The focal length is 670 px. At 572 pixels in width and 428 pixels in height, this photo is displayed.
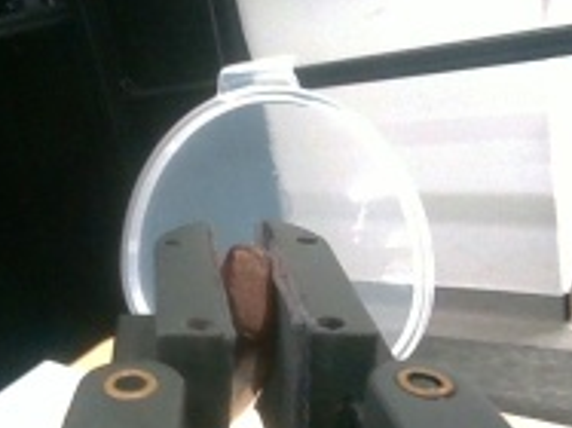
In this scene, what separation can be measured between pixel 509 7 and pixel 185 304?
1559 mm

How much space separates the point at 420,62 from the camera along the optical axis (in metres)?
1.160

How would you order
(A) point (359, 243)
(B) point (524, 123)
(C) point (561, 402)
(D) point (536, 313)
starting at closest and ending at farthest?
1. (A) point (359, 243)
2. (C) point (561, 402)
3. (B) point (524, 123)
4. (D) point (536, 313)

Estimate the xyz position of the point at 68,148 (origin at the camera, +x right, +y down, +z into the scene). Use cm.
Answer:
(-48.7, -14.8, 144.5)

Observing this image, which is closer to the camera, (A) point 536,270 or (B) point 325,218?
(B) point 325,218

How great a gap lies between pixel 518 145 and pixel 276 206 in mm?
1546

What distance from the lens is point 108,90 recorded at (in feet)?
4.885

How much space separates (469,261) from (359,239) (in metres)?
1.696

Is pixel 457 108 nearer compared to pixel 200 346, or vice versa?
pixel 200 346

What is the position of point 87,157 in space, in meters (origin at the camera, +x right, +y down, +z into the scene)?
(-0.458, -0.131, 1.490)

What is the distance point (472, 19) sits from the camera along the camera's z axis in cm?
153.9

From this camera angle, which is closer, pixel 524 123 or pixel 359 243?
pixel 359 243

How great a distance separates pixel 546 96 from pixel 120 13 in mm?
1000

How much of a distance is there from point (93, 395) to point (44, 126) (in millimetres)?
1432

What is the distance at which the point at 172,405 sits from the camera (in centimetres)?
6.7

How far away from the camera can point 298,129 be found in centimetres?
29.2

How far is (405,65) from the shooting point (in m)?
1.174

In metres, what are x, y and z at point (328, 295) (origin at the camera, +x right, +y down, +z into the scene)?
(0.005, 0.011, 0.088)

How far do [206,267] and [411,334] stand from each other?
0.559 feet

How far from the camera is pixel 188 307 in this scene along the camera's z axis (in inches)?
3.35

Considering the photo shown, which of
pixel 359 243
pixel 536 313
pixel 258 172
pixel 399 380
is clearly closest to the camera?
pixel 399 380

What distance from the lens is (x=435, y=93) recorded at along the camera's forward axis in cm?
176.1

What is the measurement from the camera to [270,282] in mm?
97
